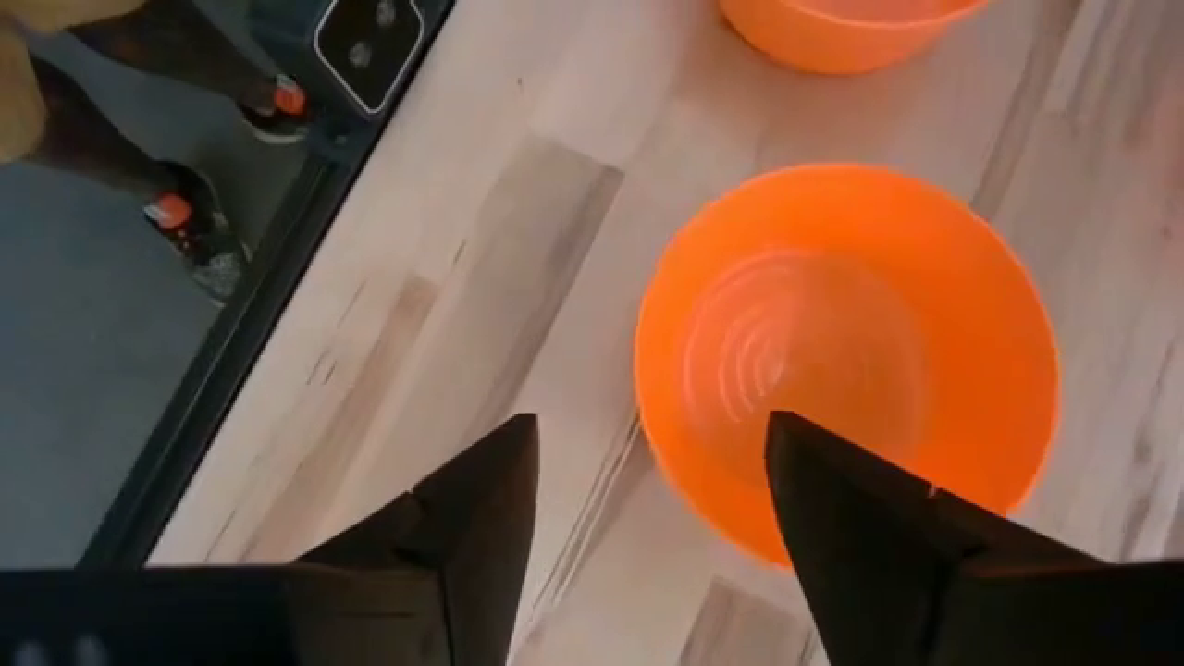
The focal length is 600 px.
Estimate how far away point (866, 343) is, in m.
0.213
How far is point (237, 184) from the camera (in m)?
1.059
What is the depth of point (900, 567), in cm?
6.6
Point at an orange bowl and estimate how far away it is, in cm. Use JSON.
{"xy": [844, 311], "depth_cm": 21.4}
